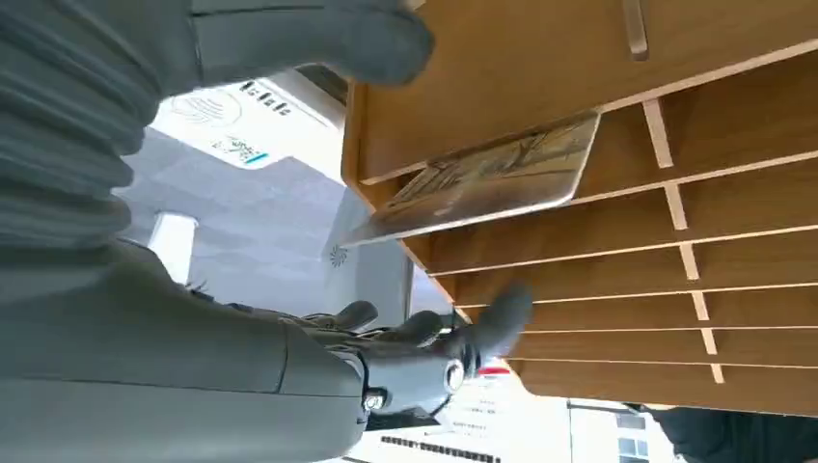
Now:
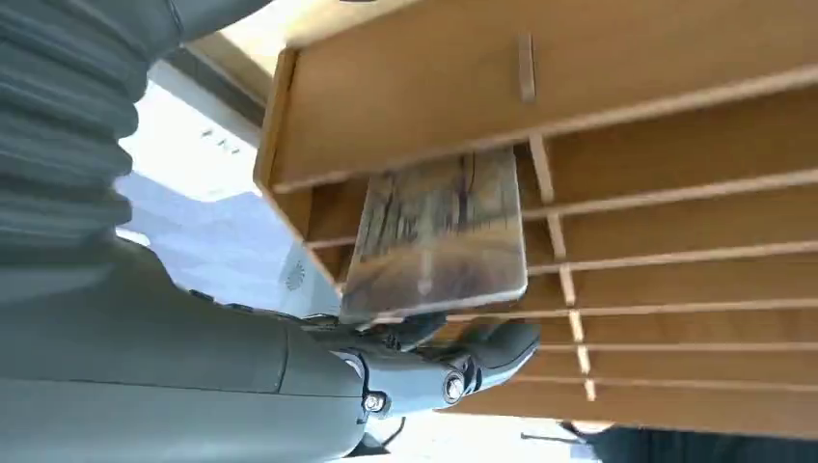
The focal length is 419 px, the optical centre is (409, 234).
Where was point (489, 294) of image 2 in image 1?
moved
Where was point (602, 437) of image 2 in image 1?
[671, 417]
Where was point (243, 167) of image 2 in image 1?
[298, 131]
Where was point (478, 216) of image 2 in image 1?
moved
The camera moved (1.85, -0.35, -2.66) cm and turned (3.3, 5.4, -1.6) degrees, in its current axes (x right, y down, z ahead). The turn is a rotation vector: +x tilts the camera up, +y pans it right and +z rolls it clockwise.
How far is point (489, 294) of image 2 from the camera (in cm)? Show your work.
In image 1: it moved, so can't triangulate
Estimated depth ≈ 9.8 cm
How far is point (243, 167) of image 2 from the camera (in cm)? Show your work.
In image 1: (298, 131)
Lens distortion: small
With the camera's turn undone = (298, 131) rotated by (-3.3, -5.4, 1.6) degrees = (259, 150)
Shift in y = 150 - 167 = -17 px
Pixels from centre = 150 - 234 = -84 px
Depth = (focal length × move down - pixels from centre × move ahead) / shift = (419 × (-0.35) - (-84) × (-2.66)) / (-17) = (-146.65 - 223.44) / (-17) = -370.09 / (-17) = 21.8 cm
